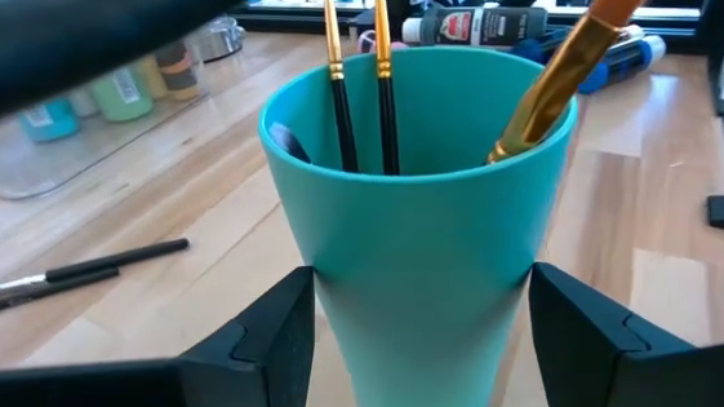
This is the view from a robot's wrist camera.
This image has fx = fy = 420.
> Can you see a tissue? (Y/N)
N
> Which of the thicker orange-handled brush or the point at column 413, row 324 is the shorter distance from the camera? Answer None if you can't see it.
thicker orange-handled brush
